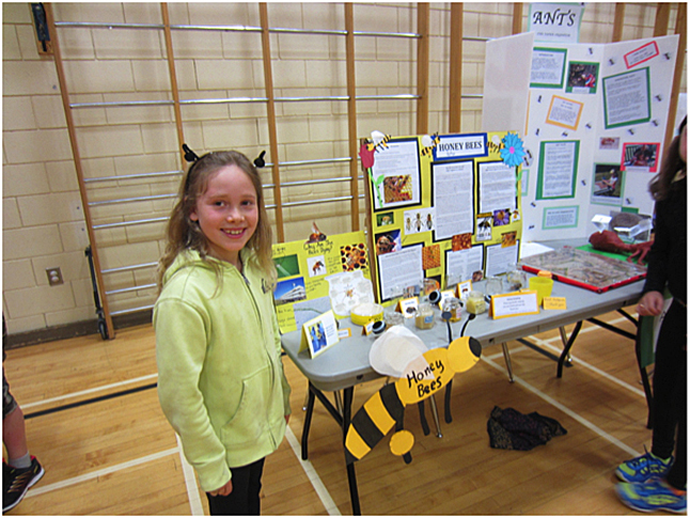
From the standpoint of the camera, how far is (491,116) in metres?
2.21

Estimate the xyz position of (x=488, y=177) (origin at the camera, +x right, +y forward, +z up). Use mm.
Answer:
(586, 1713, 331)

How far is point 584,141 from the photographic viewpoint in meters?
2.34

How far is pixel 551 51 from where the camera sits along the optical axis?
7.00ft

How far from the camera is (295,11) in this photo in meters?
3.03

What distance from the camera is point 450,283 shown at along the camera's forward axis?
1.70 m

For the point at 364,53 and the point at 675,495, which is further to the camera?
the point at 364,53

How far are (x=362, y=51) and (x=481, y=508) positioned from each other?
10.2 feet

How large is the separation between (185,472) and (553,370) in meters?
1.95

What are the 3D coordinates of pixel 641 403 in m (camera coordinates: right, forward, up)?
(1.44, 2.05, -0.70)

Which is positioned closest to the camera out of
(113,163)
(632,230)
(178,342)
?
(178,342)

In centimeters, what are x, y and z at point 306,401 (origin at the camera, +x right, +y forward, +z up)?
(-20, 211, -71)

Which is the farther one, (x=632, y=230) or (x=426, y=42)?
(x=426, y=42)

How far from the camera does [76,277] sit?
9.75 ft

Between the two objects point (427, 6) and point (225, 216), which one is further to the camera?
point (427, 6)

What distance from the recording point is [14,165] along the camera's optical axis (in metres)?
2.69

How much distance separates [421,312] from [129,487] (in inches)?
53.4

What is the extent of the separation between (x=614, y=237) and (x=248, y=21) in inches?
105

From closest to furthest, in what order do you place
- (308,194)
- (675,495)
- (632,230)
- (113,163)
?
(675,495)
(632,230)
(113,163)
(308,194)

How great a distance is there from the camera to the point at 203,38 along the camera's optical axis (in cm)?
286

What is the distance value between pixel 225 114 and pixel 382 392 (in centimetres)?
254

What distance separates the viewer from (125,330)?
121 inches

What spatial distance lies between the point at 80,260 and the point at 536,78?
3096mm
